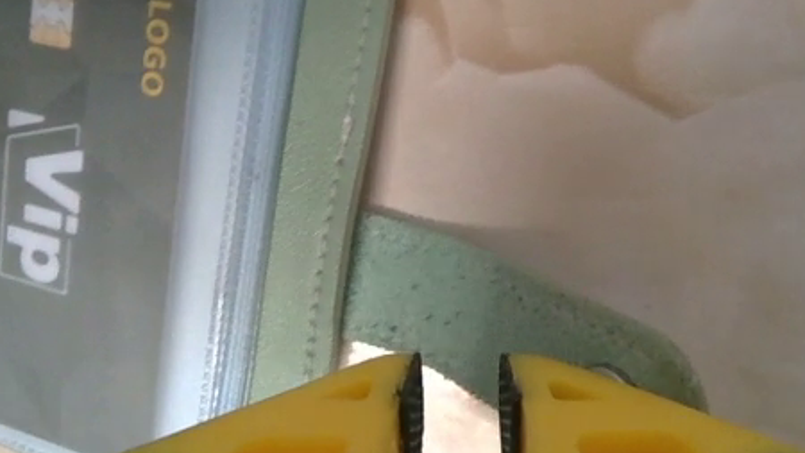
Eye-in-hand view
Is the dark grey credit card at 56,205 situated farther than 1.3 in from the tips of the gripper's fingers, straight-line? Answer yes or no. Yes.
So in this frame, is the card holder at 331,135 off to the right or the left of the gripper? Left.
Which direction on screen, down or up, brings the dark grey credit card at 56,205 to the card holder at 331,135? Up.
